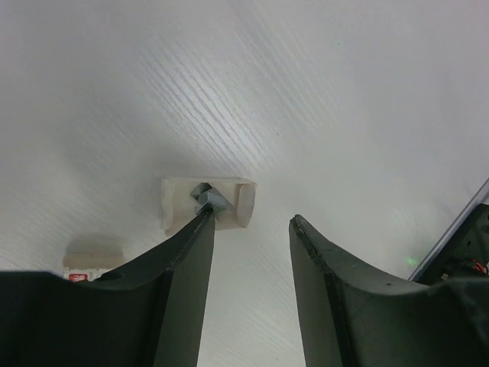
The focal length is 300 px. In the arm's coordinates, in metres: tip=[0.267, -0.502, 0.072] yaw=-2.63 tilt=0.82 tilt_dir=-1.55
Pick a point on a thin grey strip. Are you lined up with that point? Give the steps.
Thin grey strip: at (416, 273)
Going straight down, the gripper lands at: (223, 206)
Error right in the picture ≈ 0.220 m
Error up in the picture ≈ -0.101 m
Picture right, in the arm's axes = (cos(yaw), sin(yaw)) = (cos(-2.63), sin(-2.63)) = (-0.872, -0.490)
Picture up, in the arm's axes = (-sin(yaw), cos(yaw)) = (0.490, -0.872)
Move = error right * picture right + error up * picture up = 0.220 * (-0.872, -0.490) + (-0.101) * (0.490, -0.872) = (-0.241, -0.020) m
Goal = tip + move = (0.267, -0.502) + (-0.241, -0.020) = (0.026, -0.522) m
Distance to move = sqrt((-0.241)^2 + (-0.020)^2) = 0.242 m
Lined up (within 0.02 m)? 0.242 >= 0.02, so no
